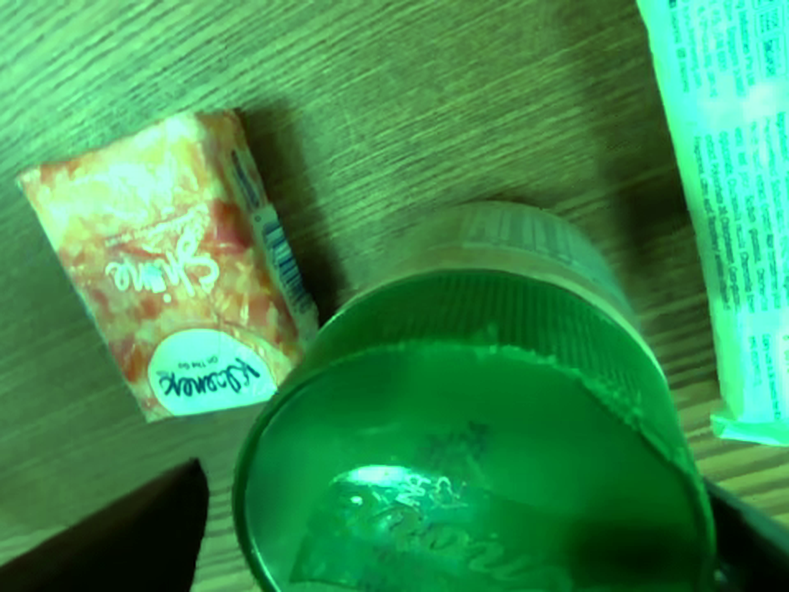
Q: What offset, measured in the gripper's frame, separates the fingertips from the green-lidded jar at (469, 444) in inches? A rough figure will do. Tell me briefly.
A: 0 inches right, 1 inch up and 1 inch back.
